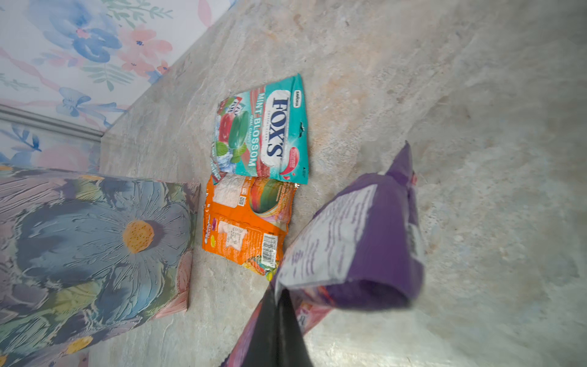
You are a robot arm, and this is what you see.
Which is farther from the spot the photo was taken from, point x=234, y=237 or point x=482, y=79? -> Point x=234, y=237.
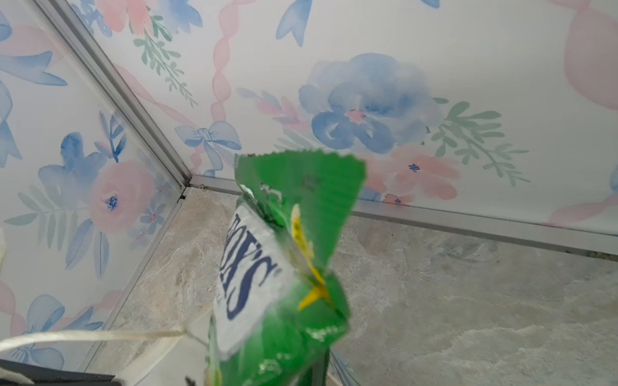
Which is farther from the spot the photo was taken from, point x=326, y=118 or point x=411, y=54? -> Point x=326, y=118.
